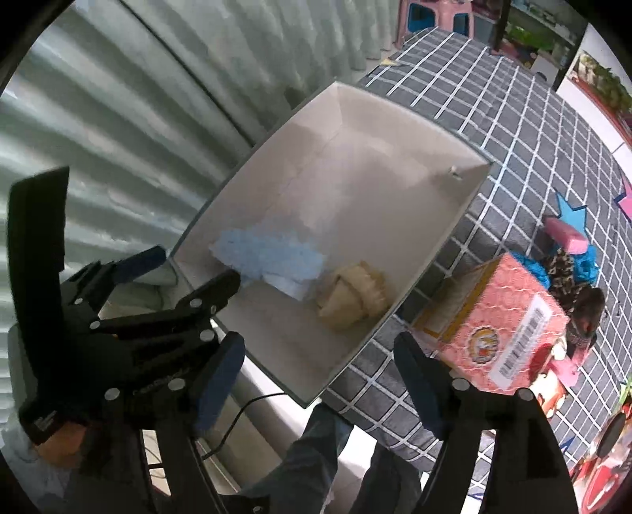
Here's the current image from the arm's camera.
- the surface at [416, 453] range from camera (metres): 0.22
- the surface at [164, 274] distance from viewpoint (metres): 0.93
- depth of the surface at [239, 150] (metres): 0.82
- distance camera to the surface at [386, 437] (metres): 0.24
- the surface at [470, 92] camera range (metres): 0.27
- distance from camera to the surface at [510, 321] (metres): 0.11
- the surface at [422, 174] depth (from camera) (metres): 0.27
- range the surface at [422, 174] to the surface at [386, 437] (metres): 0.33
